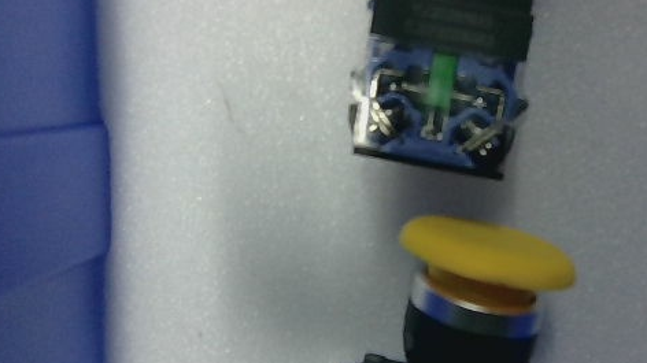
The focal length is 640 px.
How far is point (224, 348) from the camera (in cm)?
17.1
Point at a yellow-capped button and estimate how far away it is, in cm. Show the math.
Pixel: (479, 251)
Edges: (400, 235), (573, 270)
Apparent span = √((573 - 400)² + (270 - 235)²) = 177 px
True span ≈ 4.0 cm
Distance = focal length × true span / apparent span = 640 × 4.0 / 177 = 14.5 cm
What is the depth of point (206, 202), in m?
0.17
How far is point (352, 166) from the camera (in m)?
0.17
